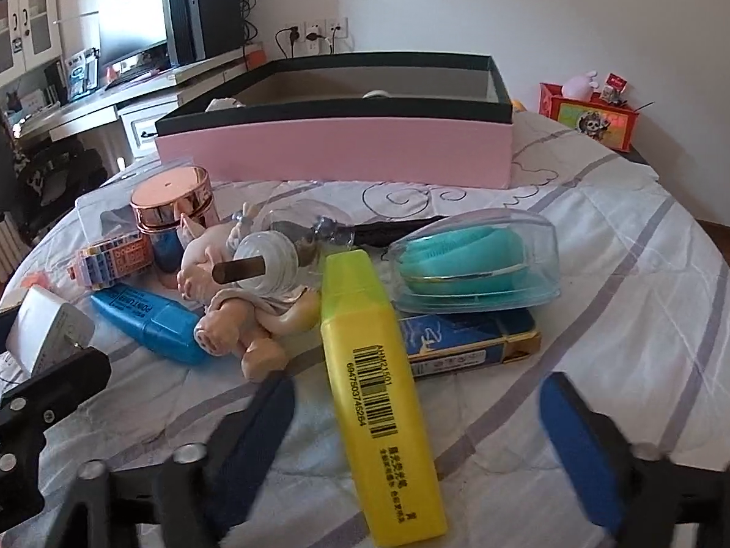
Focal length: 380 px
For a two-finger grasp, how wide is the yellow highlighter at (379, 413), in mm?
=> 24 millimeters.
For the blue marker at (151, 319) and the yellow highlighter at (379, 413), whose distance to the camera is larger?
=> The blue marker.
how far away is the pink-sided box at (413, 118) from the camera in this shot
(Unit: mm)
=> 221 millimeters.
